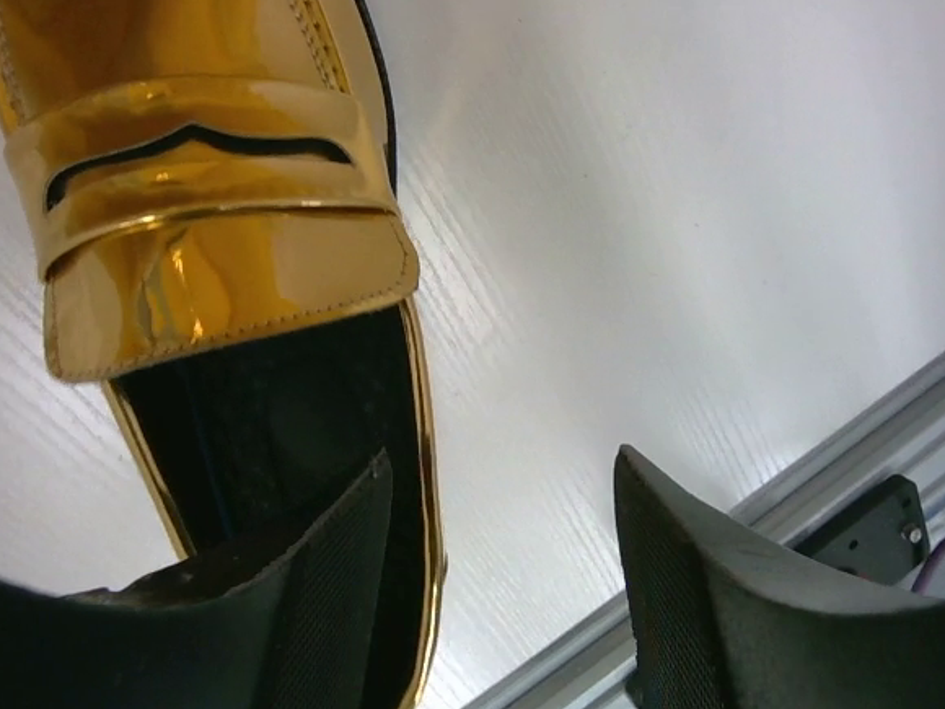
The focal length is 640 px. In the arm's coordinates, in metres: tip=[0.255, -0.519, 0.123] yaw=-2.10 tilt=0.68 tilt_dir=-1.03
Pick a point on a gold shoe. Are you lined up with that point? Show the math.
Gold shoe: at (220, 199)
Where the gripper would land if lowered vertically: (402, 357)
Error right in the picture: about -0.054 m
Error up in the picture: about 0.059 m
Picture right, in the arm's axes = (cos(yaw), sin(yaw)) = (cos(-2.10), sin(-2.10)) = (-0.505, -0.863)
Picture up, in the arm's axes = (-sin(yaw), cos(yaw)) = (0.863, -0.505)
Move = error right * picture right + error up * picture up = -0.054 * (-0.505, -0.863) + 0.059 * (0.863, -0.505) = (0.078, 0.017) m
New position = tip + move = (0.255, -0.519) + (0.078, 0.017) = (0.333, -0.502) m
Length of the move = sqrt(0.078^2 + 0.017^2) = 0.080 m
Lined up (within 0.02 m)? 0.080 >= 0.02, so no
